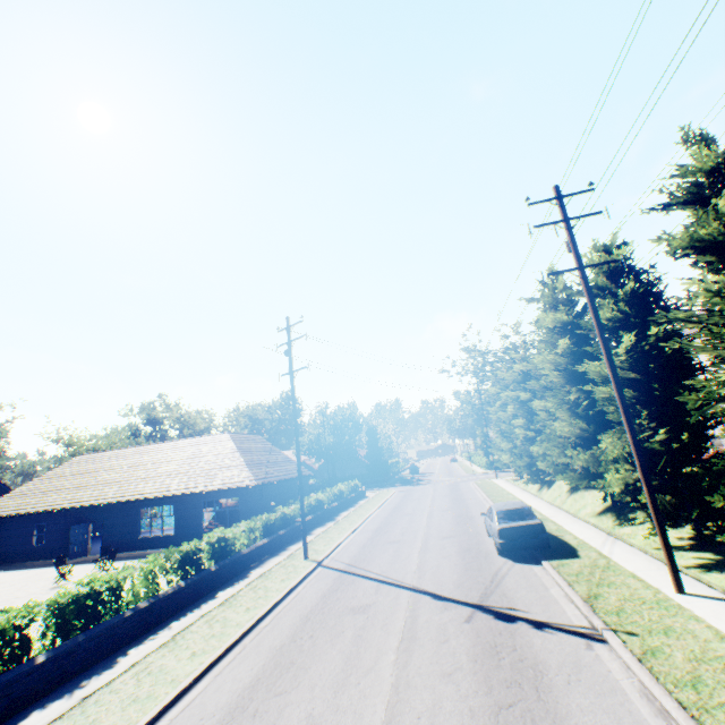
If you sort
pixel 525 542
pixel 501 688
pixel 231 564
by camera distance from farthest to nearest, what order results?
pixel 231 564 > pixel 525 542 > pixel 501 688

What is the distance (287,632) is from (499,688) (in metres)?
5.74

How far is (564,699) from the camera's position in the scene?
603 centimetres

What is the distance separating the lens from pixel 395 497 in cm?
3650

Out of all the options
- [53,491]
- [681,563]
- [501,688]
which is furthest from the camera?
[53,491]

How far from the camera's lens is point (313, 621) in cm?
1027

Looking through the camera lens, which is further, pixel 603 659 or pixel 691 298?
pixel 691 298

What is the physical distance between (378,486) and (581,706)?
48342mm

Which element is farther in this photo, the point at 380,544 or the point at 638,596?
the point at 380,544

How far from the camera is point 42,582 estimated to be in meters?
19.3

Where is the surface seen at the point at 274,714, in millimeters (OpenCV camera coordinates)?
(-1593, 6383, 6578)

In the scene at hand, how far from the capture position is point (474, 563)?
44.0 ft

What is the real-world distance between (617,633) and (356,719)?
560cm

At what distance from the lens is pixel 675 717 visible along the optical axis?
209 inches

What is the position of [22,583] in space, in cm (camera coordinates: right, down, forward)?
(-1844, 1200, 1964)

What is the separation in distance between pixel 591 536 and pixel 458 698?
11185mm

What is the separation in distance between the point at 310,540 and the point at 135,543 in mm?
14010

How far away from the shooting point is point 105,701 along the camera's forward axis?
24.5 feet

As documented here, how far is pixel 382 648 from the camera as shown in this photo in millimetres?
8336

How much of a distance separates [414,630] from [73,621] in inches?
356

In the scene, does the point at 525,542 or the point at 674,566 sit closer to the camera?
the point at 674,566

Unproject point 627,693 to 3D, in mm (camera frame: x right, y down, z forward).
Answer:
(4367, 5470, 5984)

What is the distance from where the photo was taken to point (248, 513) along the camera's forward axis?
24125mm
